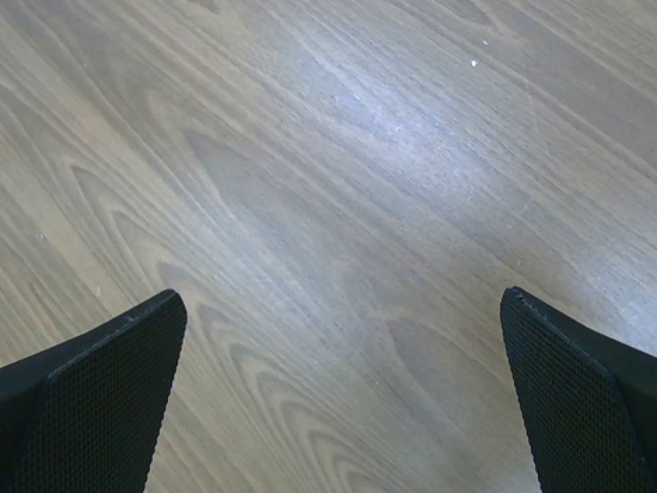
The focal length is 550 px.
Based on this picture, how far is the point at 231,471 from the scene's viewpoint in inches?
11.42

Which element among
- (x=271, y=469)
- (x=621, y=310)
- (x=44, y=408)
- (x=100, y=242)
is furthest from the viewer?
(x=100, y=242)

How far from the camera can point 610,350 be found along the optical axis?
9.7cm

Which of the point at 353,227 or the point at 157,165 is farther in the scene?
the point at 157,165

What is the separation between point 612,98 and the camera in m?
0.234

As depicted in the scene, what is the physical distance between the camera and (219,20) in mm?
314

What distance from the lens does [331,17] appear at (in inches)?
11.34

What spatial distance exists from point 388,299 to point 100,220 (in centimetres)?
18.3

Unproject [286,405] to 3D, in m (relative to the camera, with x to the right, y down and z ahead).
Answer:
(-0.021, 0.080, 0.281)

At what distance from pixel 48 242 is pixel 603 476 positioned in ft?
1.121

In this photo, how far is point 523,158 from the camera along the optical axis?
24.7 cm

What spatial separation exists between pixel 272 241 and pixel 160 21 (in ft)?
0.507

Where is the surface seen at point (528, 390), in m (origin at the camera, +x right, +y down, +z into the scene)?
(0.047, 0.033, 0.126)

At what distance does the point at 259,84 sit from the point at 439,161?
0.110m

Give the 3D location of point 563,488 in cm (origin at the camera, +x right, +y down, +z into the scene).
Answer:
(4.6, 4.7, 10.5)

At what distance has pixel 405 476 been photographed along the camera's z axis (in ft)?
0.842

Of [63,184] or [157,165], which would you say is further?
[63,184]

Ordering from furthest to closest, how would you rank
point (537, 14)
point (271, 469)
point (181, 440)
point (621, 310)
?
point (181, 440) → point (271, 469) → point (537, 14) → point (621, 310)

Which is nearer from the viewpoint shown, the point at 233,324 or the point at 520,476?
the point at 520,476

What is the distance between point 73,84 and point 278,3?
14.5 centimetres

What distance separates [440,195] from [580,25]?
100 mm

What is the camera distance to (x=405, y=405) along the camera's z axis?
25.9cm

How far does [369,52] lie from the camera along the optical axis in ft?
0.915
